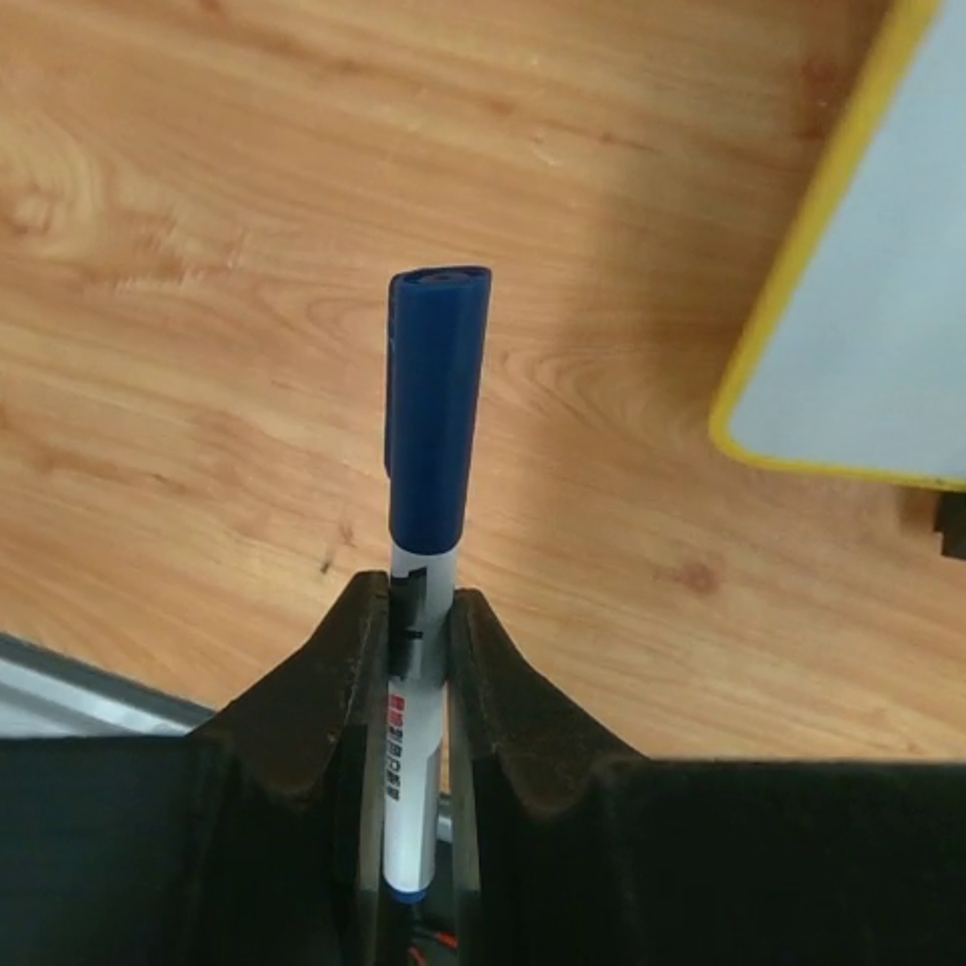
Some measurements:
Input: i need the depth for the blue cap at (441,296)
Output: 103 millimeters
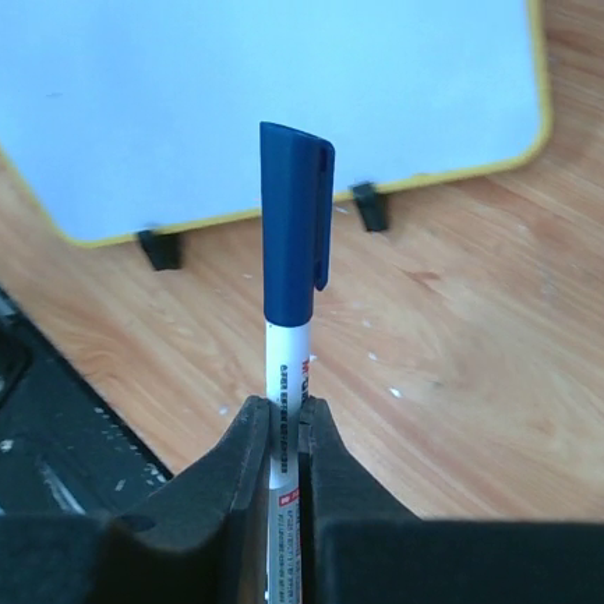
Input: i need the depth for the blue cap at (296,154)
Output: 111 millimeters
